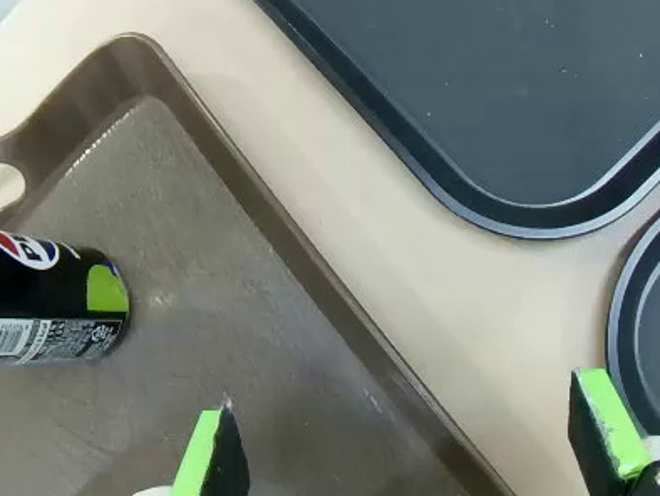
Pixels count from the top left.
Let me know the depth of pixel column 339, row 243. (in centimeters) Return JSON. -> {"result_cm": 25.4}
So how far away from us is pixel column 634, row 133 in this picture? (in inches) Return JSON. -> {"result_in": 9.0}
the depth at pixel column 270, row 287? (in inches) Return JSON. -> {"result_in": 10.0}
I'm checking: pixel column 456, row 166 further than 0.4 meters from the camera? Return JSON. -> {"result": false}
